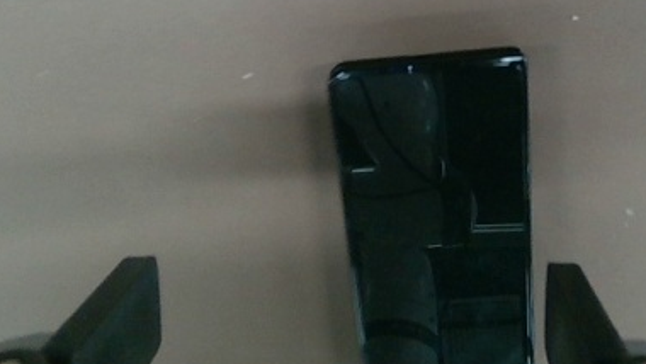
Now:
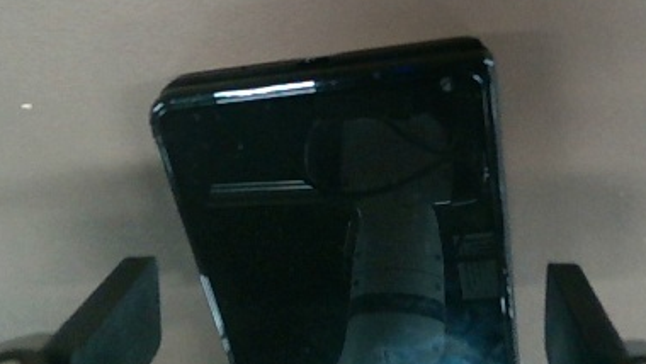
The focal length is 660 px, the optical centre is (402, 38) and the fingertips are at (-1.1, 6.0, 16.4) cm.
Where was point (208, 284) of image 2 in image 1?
[344, 211]
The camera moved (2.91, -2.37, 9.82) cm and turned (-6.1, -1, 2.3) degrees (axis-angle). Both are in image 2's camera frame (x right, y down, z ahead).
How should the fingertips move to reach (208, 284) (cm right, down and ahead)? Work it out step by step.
Match in image 1: (344, 211)
Lens distortion: small
With the camera's turn undone = (344, 211) rotated by (6.1, 1, -2.3) degrees = (362, 139)
Shift in x = 362 − 208 = 154 px
Pixels from centre = 362 − 402 = -40 px
Depth = (focal length × move right − pixels from centre × move ahead) / shift = (660 × 2.91 − (-40) × 9.82) / 154 = (1920.6 − (-392.8)) / 154 = 2313.4 / 154 = 15.0 cm
Right of the camera = (x − centre x) × depth / focal length = (208 − 402) × 15.0 / 660 = -4.4 cm
Down from the camera = (y − centre y) × depth / focal length = (284 − 38) × 15.0 / 660 = 5.6 cm
From the fingertips = (right, down, depth) − fingertips = (-4.4, 5.6, 15.0) − (-1.1, 6.0, 16.4) = (-3.3, -0.4, -1.4) cm
Would closing now pinch that exact spot? maybe
